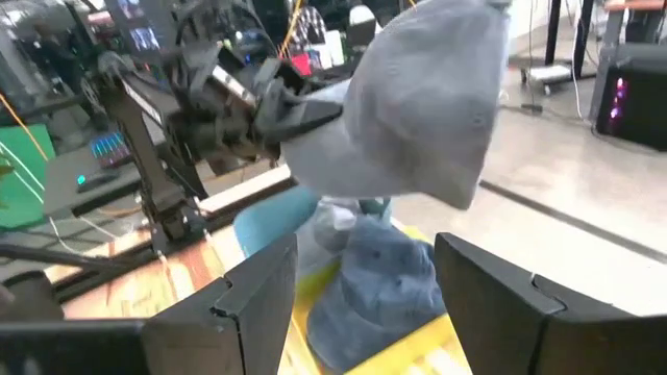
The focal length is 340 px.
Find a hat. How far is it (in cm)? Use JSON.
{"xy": [380, 300], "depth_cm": 45.3}
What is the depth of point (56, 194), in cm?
108.0
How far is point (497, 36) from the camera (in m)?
0.208
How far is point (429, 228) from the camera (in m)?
2.007
